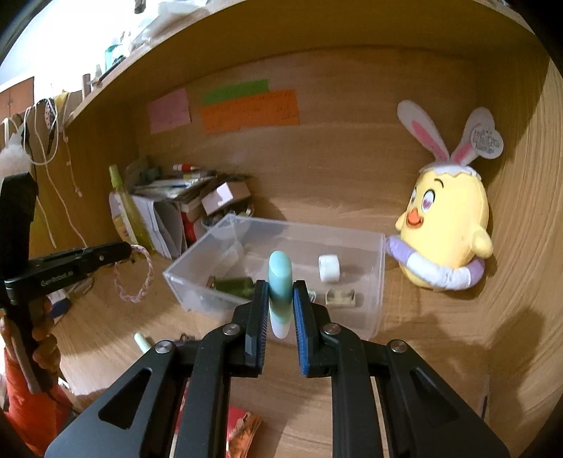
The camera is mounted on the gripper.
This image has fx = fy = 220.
**Question:** Which sits closer to the camera, the dark green bottle at (234, 285) or the yellow bunny-eared plush at (447, 228), in this frame?
**Answer:** The yellow bunny-eared plush

**Question:** Which sits closer to the camera, the spot at pixel (336, 357) or the pale teal tube at (280, 287), in this frame?
**Answer:** The spot at pixel (336, 357)

**Question:** Which sits closer to the camera, the spot at pixel (171, 213) or the white roll at (329, 268), in this frame?
**Answer:** The white roll at (329, 268)

**Question:** Which sits closer to the camera, the spot at pixel (242, 137) or the spot at pixel (303, 117), in this frame?
**Answer:** The spot at pixel (303, 117)

**Question:** From this vantage point, how far off is the spot at pixel (112, 158), in cm?
**Answer:** 42.8 cm

